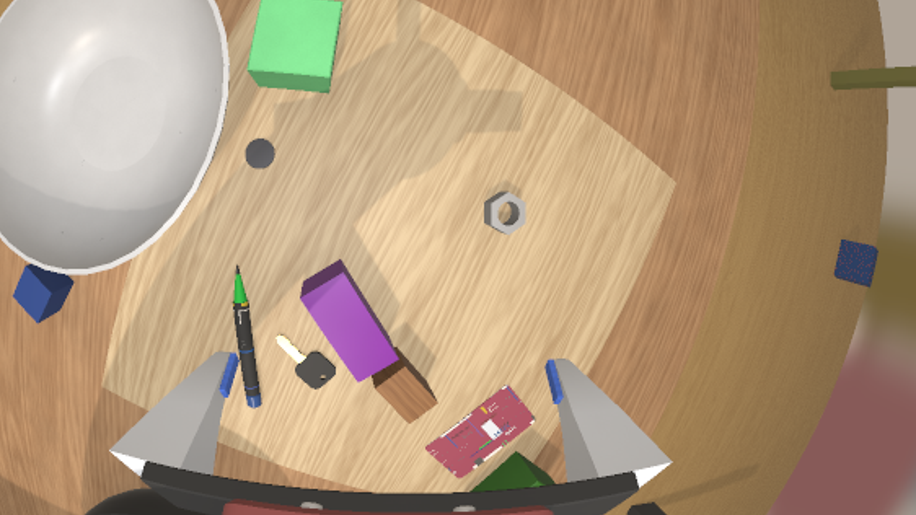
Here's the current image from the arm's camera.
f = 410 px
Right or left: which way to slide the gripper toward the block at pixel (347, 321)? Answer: Left.
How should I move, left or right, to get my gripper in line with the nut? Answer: Right.
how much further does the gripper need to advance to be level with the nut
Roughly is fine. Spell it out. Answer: Sixteen centimetres.
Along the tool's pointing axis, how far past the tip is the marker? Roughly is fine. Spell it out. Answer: Nine centimetres.
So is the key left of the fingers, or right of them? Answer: Left.
